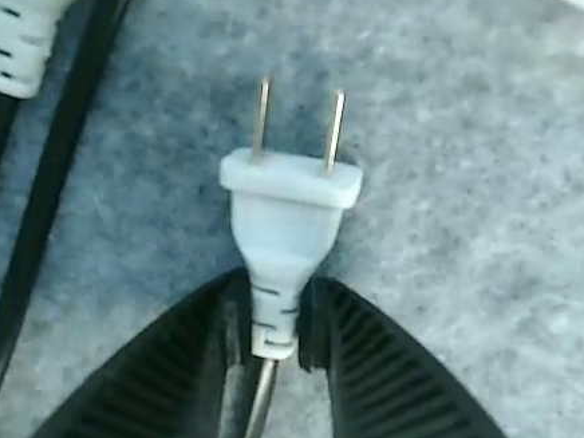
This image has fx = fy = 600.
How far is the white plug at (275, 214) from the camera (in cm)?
10.7
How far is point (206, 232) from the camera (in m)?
0.114
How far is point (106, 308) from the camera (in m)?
0.118
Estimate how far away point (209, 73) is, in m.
0.109
